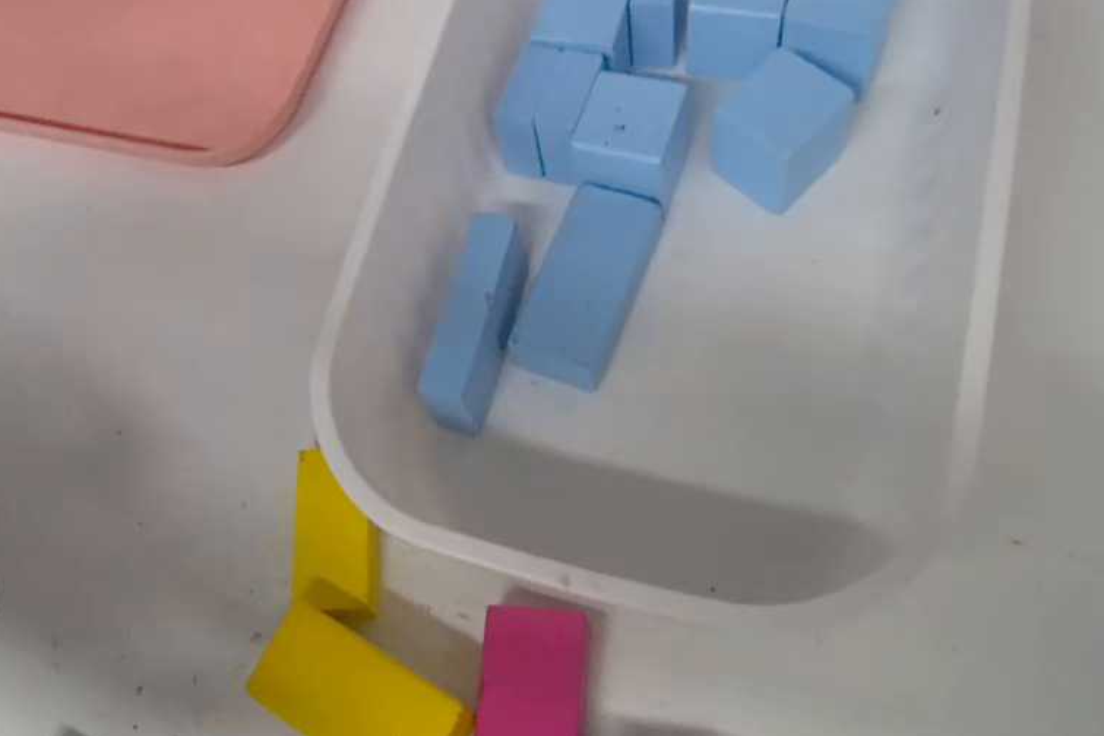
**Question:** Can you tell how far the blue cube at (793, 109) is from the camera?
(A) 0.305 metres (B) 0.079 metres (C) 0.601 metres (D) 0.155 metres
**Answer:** (A)

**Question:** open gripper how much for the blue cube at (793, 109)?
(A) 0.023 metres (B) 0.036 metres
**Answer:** (B)

